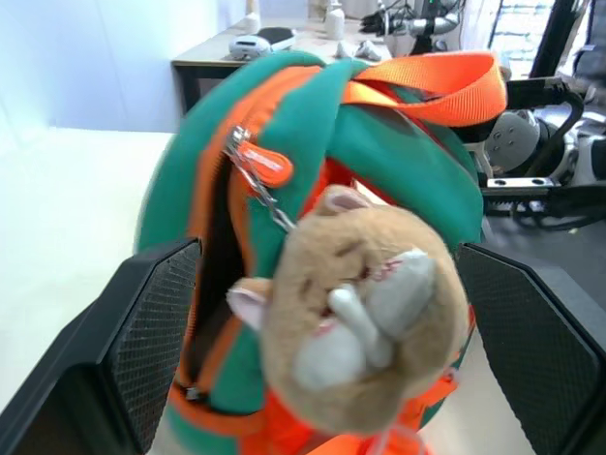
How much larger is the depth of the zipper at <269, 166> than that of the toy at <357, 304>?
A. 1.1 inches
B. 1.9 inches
B
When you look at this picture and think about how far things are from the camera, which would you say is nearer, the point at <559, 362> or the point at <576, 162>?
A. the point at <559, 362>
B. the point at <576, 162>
A
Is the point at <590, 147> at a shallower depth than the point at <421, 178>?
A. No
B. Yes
A
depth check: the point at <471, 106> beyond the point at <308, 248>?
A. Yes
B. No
A
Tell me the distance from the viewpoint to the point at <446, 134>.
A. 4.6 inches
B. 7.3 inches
B
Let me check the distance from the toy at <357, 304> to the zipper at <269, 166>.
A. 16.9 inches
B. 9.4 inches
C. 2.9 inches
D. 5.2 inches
C
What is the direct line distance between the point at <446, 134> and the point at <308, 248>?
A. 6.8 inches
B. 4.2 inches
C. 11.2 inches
B
